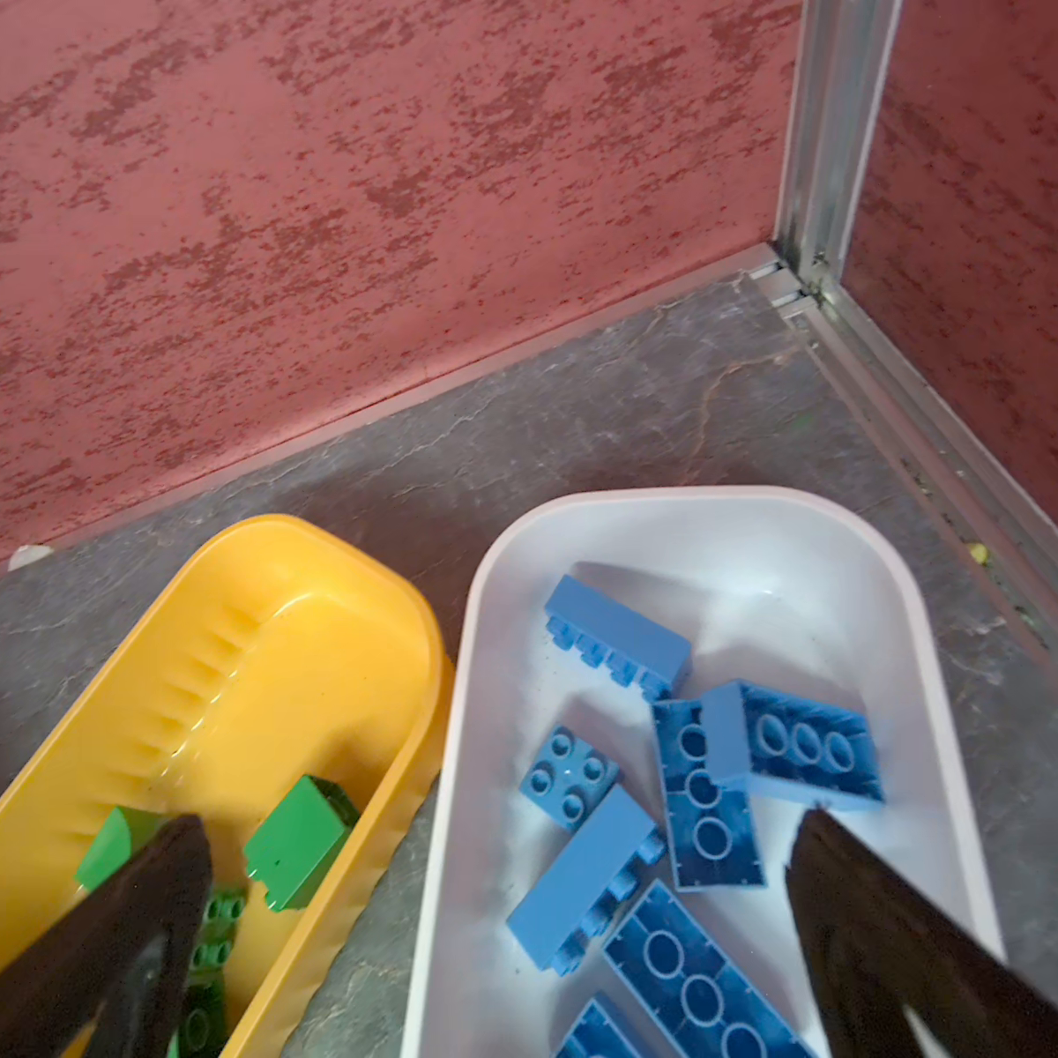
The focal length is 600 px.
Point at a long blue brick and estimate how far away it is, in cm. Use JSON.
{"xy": [584, 887], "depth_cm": 21.7}
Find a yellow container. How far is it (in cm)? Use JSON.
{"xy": [279, 670], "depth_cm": 33.2}
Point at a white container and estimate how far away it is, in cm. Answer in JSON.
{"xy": [761, 570], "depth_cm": 26.8}
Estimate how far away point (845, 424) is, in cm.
31.2
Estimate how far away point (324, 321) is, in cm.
38.5
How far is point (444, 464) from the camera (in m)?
0.378
